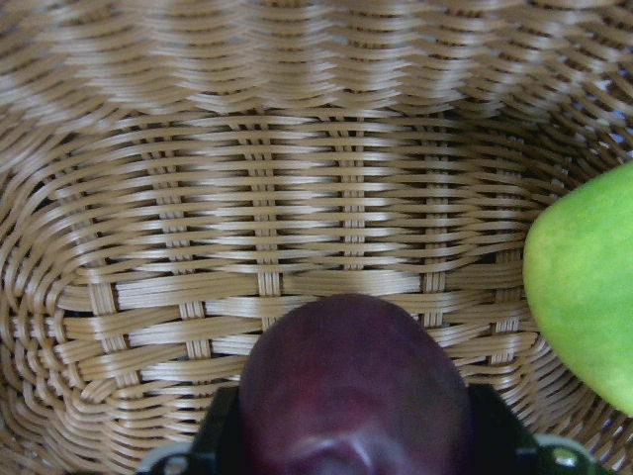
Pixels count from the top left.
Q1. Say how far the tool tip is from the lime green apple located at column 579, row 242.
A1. ~9.0 centimeters.

